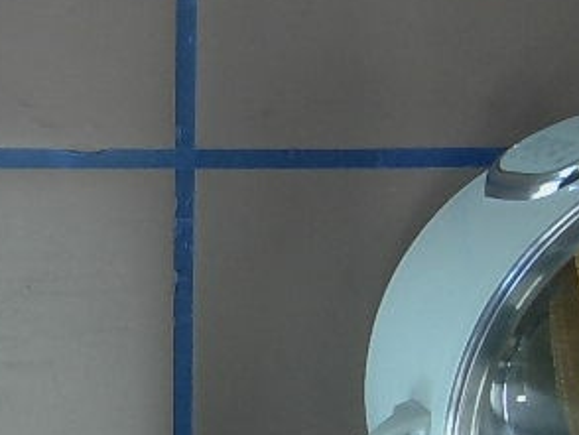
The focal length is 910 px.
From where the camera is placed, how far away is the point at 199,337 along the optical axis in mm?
465

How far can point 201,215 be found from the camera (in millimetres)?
461

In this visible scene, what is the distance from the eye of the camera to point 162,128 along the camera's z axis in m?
0.45

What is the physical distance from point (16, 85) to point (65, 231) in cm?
7.6

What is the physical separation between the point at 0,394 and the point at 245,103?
0.19 metres

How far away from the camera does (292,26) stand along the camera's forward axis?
460 millimetres

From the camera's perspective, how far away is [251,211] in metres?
0.46

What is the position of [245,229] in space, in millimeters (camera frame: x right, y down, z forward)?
(-23, 6, 464)

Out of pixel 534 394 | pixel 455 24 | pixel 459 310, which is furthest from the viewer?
pixel 455 24

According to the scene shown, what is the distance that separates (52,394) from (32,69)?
0.17 m

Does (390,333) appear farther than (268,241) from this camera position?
No

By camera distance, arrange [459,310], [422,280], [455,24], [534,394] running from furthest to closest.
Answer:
[455,24] > [534,394] > [422,280] > [459,310]

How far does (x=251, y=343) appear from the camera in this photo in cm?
46.9

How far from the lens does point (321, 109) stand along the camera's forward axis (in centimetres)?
46.6

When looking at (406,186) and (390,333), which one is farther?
(406,186)

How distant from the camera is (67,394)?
0.46 metres

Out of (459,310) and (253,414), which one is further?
(253,414)

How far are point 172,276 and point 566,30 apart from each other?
231 mm

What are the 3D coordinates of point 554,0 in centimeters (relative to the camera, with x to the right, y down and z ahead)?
(12.9, -10.6, 47.9)

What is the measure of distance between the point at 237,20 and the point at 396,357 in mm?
181

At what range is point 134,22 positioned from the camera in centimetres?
44.9

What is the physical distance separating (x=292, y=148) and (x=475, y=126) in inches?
3.64

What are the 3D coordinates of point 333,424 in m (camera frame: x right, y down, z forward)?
(0.023, 0.109, 0.479)
